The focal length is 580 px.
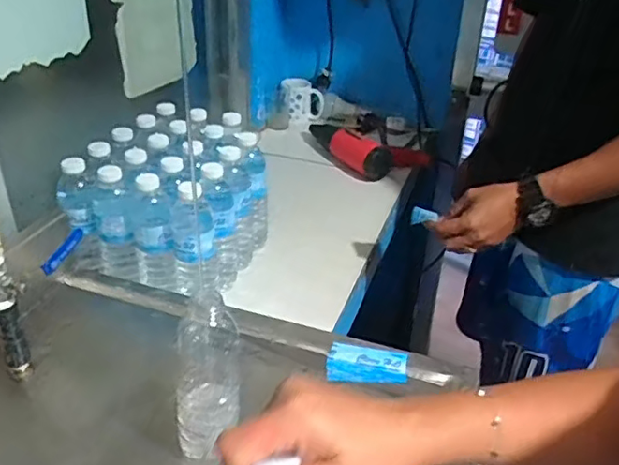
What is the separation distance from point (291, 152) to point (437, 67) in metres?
0.396

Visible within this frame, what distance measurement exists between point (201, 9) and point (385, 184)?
57.1 centimetres

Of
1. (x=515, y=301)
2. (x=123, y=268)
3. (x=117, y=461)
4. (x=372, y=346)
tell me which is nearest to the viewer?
(x=117, y=461)

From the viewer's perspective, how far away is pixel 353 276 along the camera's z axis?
3.172 feet

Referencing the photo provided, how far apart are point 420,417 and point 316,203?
84.9 cm

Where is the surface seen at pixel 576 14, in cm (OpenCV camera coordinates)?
(39.8, -32.5, 85.9)

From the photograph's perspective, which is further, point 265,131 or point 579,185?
point 265,131

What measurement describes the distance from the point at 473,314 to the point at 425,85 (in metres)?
0.547

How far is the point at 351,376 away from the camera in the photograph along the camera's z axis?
725 mm

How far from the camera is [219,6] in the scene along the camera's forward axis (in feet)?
4.284

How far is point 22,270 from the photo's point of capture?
2.652ft

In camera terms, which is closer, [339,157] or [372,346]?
[372,346]

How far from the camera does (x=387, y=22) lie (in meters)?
1.345

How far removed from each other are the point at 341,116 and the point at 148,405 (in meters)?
1.029

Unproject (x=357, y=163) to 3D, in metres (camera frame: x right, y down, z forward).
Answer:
(0.103, -0.148, 1.251)

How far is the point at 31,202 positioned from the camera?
32.77 inches

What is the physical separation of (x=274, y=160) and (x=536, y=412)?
0.984 metres

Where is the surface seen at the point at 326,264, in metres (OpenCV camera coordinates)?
(0.030, 0.056, 1.015)

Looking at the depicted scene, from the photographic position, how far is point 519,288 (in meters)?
0.997

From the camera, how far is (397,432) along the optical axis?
1.090 ft

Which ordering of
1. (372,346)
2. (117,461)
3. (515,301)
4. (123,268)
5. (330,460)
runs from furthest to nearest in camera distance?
(515,301)
(123,268)
(372,346)
(117,461)
(330,460)

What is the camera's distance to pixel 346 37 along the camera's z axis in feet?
4.680

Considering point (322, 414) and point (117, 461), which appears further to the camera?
point (117, 461)
